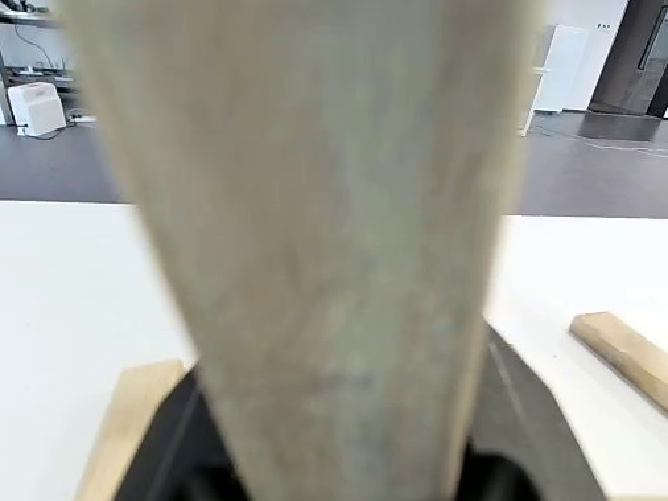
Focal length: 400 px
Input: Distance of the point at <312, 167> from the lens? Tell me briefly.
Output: Along the camera's viewing axis, the point at <312, 167> is 0.042 meters out.
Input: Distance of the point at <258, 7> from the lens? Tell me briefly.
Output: Along the camera's viewing axis, the point at <258, 7> is 0.038 meters out.
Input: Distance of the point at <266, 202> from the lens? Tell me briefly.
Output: Along the camera's viewing axis, the point at <266, 202> is 0.043 meters out.
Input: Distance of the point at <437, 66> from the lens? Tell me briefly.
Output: Along the camera's viewing axis, the point at <437, 66> is 0.040 meters out.
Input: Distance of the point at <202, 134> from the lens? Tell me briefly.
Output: Along the camera's viewing axis, the point at <202, 134> is 0.041 meters out.
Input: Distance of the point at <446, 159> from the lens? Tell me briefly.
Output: Along the camera's viewing axis, the point at <446, 159> is 0.043 meters out.
